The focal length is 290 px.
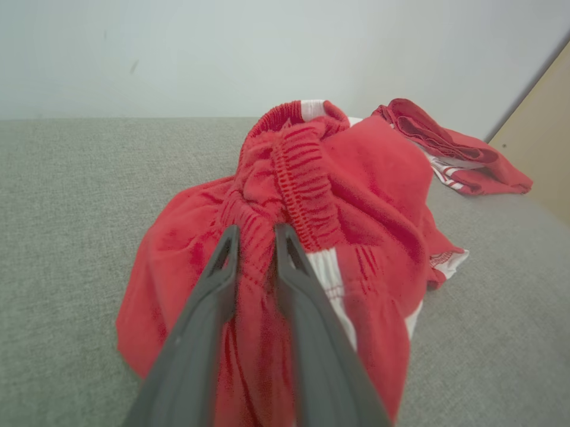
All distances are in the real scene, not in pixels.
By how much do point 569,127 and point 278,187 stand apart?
1.35 m

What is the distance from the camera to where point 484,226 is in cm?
33.5

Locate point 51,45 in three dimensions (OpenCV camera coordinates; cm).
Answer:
(-27.1, -19.7, 30.5)

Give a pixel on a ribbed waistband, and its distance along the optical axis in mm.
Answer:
(303,189), 115 mm

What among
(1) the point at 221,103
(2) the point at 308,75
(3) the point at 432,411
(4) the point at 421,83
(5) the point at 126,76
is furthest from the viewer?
(4) the point at 421,83

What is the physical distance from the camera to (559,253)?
1.117 feet

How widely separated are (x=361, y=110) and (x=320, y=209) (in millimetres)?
621

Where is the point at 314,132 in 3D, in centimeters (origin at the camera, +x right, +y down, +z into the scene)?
(1.2, -3.5, 12.8)

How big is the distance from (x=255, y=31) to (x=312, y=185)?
412 millimetres

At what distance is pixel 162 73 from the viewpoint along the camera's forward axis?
395 mm

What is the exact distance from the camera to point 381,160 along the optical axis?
0.443 feet

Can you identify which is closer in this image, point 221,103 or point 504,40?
point 221,103

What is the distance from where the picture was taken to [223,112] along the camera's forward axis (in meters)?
0.49

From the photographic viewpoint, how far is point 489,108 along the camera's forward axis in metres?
1.02

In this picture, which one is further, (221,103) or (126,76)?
(221,103)

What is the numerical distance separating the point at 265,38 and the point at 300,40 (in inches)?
2.60

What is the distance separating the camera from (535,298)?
0.866 ft

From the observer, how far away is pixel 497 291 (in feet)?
0.82
